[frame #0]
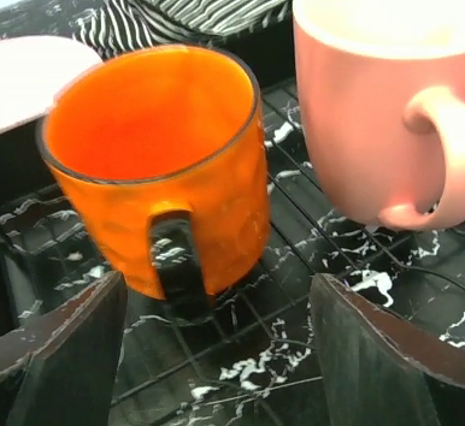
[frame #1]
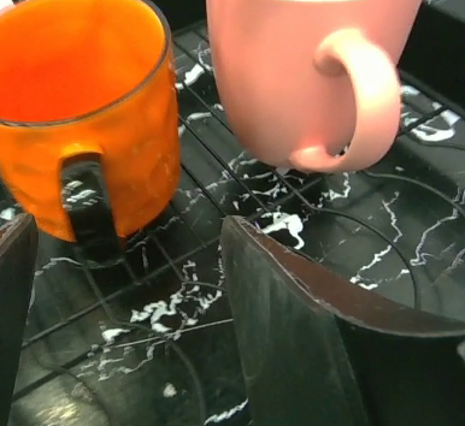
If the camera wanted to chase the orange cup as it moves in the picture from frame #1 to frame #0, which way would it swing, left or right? right
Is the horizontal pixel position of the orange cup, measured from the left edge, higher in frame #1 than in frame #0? no
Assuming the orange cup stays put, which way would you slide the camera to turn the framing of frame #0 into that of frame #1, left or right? right
